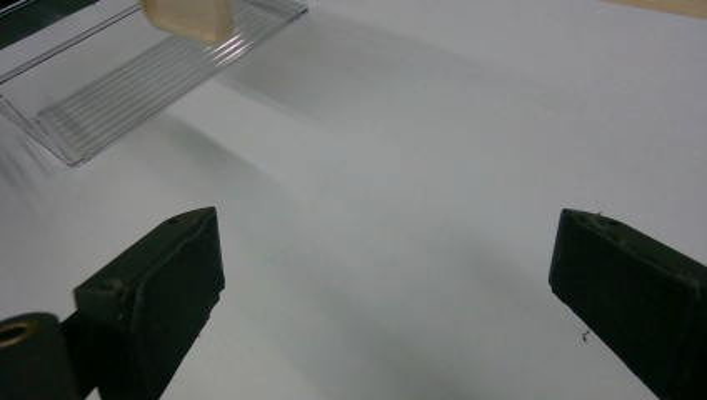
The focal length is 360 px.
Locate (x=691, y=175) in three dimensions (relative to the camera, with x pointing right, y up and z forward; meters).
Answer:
(0.183, 0.013, 0.194)

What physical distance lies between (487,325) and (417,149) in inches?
4.49

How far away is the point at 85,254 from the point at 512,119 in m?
0.28

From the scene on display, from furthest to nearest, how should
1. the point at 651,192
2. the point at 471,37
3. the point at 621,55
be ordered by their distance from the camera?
the point at 471,37 → the point at 621,55 → the point at 651,192

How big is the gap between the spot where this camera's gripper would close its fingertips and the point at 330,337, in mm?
87

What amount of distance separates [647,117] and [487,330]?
0.17 metres

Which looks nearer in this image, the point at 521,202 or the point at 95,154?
the point at 521,202

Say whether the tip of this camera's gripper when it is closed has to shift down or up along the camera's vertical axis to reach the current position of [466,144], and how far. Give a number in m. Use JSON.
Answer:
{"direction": "up", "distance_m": 0.042}

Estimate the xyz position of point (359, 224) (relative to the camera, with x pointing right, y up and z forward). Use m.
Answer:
(0.004, -0.014, 0.207)

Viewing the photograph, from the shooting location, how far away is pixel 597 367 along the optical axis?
0.15 meters

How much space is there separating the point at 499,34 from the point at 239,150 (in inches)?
8.83

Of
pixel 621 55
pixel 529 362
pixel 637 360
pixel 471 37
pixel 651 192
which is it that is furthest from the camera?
pixel 471 37

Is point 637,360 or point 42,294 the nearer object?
point 637,360

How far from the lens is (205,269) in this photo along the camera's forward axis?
83 millimetres

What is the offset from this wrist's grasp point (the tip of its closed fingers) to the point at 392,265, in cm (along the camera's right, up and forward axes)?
(1.2, -2.8, 7.7)

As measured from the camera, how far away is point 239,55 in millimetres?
323

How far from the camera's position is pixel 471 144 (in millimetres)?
229

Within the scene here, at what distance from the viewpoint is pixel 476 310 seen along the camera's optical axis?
0.17 metres

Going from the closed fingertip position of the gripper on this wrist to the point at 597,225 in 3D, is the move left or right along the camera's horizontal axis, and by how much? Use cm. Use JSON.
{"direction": "right", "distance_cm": 4.4}

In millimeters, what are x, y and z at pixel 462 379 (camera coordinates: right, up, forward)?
(47, -77, 155)

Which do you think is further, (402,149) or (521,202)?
(402,149)

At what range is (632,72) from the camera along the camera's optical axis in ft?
0.80

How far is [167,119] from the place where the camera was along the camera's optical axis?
28.6cm

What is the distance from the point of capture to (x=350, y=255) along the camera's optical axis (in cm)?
19.6

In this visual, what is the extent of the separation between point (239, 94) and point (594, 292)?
0.28 m

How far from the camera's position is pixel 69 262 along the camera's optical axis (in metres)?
0.22

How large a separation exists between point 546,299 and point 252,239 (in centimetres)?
15.6
